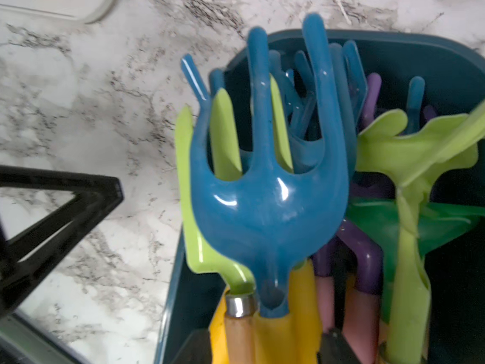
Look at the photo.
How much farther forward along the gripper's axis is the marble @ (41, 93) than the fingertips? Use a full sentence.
Depth-wise, along the approach, the marble @ (41, 93) lies in front of the fingers by 24.9 centimetres.
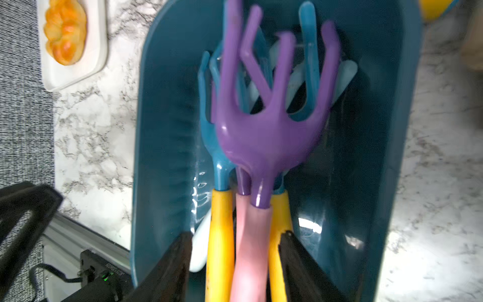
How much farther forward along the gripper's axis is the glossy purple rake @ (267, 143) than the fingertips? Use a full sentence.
Depth-wise, along the approach, the glossy purple rake @ (267, 143) lies in front of the fingers by 2.5 centimetres.
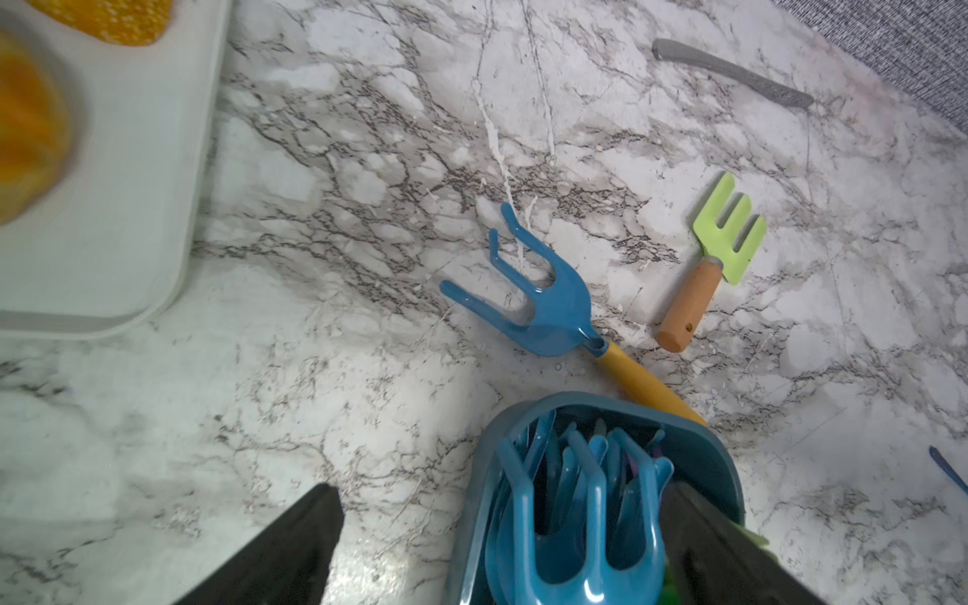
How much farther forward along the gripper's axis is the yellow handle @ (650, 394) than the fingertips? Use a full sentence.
Depth-wise, along the approach, the yellow handle @ (650, 394) lies in front of the fingers by 12.3 centimetres.
